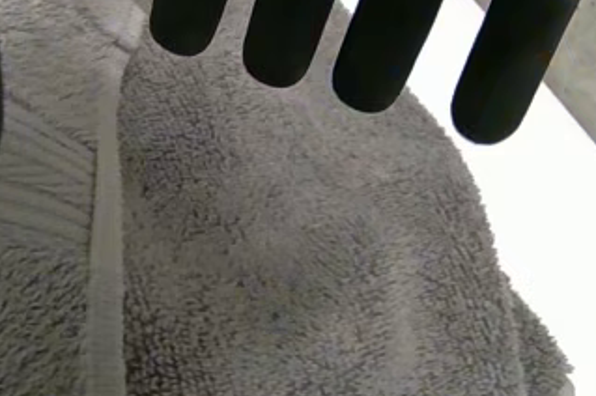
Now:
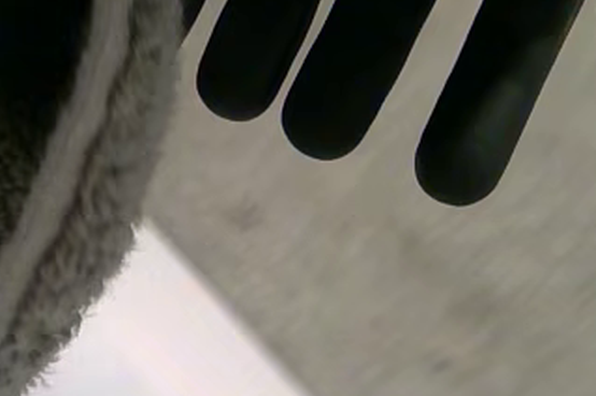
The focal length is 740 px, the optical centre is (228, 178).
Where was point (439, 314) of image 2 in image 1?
out of view
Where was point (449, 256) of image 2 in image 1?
out of view
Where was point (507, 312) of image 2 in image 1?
out of view
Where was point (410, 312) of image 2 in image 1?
out of view
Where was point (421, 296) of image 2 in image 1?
out of view
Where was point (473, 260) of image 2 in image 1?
out of view
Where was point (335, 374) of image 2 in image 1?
out of view
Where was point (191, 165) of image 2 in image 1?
out of view
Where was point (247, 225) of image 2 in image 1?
out of view
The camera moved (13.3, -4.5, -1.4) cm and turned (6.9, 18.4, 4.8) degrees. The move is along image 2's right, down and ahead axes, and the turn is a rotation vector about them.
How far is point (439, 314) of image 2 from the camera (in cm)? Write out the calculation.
In image 1: out of view, so can't triangulate
Depth ≈ 58.9 cm
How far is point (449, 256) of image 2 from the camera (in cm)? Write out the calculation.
In image 1: out of view, so can't triangulate
Depth ≈ 58.1 cm
